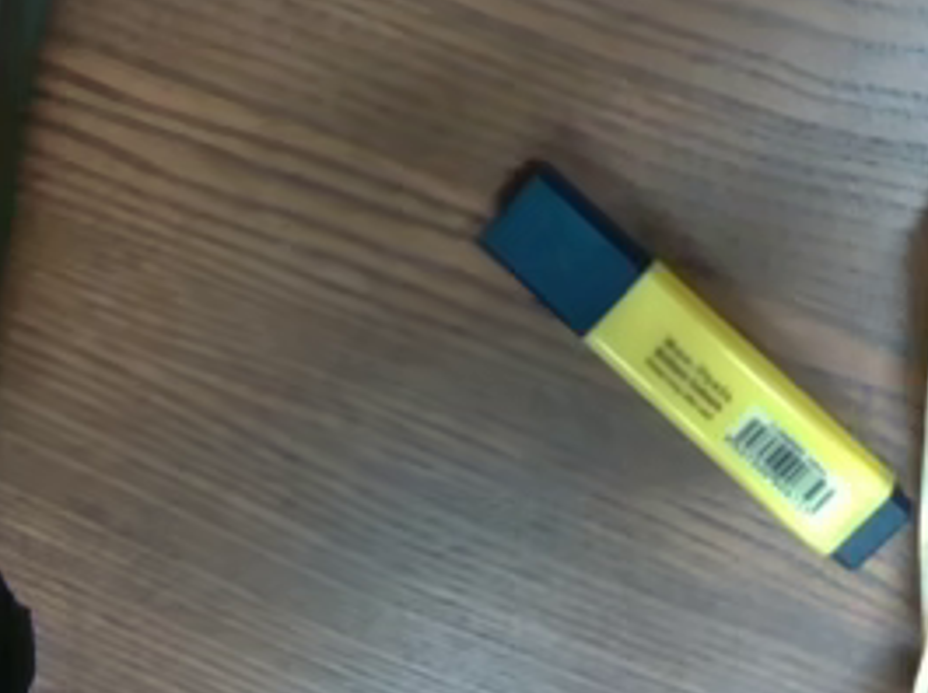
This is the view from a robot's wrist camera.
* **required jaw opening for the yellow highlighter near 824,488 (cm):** 2.4
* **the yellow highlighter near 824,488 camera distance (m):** 0.255
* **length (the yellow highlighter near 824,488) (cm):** 11.4
